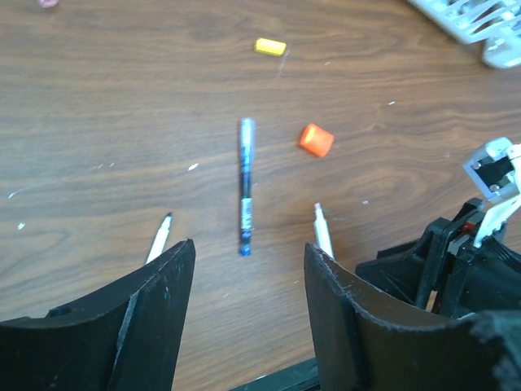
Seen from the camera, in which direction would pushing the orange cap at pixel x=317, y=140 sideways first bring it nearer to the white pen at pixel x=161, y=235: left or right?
left
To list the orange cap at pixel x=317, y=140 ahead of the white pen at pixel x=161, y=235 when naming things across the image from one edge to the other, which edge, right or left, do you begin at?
right
